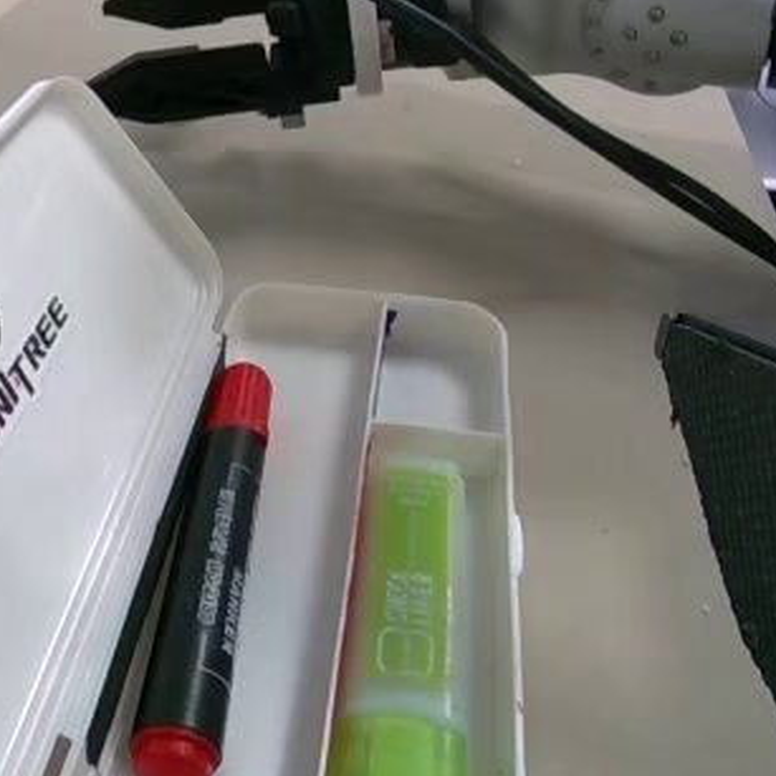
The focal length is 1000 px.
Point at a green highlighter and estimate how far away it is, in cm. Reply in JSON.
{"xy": [398, 772], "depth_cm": 18.7}
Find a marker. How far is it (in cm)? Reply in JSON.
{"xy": [178, 734], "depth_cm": 18.9}
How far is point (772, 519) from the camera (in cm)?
8.1
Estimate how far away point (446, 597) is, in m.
0.217
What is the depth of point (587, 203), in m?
0.356
